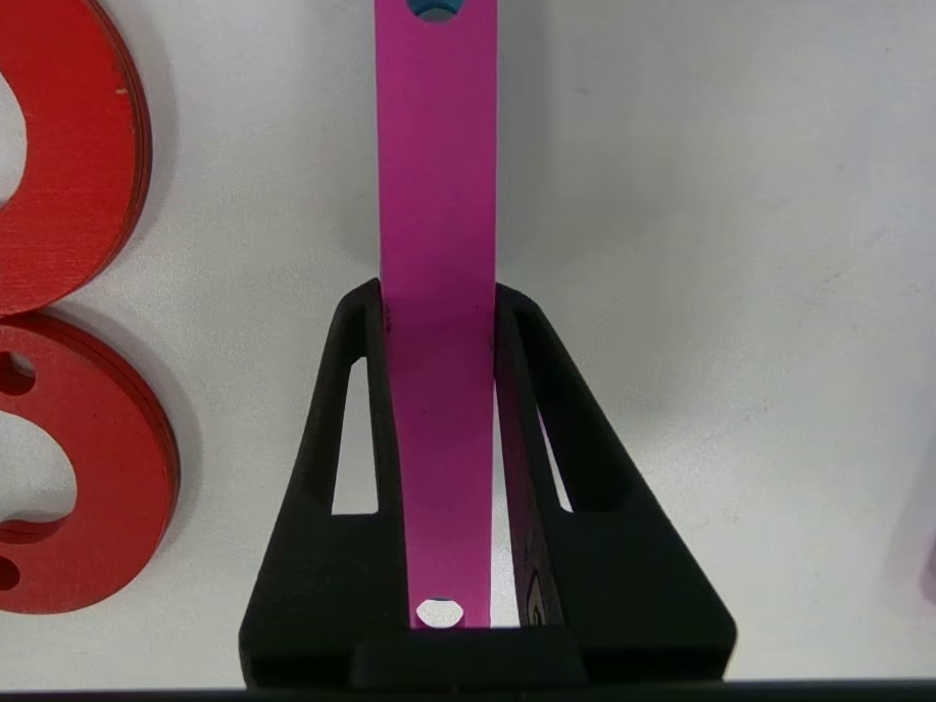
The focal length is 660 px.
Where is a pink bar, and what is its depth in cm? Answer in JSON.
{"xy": [435, 174], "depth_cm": 10.5}
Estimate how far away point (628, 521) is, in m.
0.077
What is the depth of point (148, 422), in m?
0.136
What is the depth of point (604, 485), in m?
0.087
